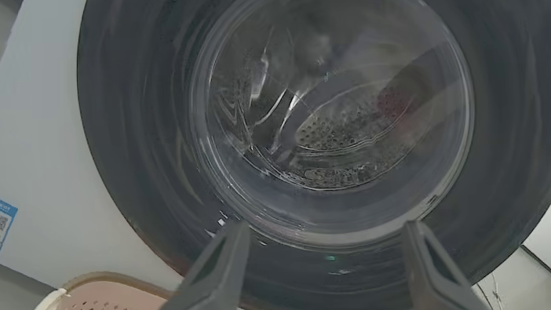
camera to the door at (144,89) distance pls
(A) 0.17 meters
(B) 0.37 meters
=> (B)
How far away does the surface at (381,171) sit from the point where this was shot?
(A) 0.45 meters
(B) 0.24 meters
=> (A)
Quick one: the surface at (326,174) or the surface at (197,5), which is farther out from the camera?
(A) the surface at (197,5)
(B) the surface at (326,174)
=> (B)
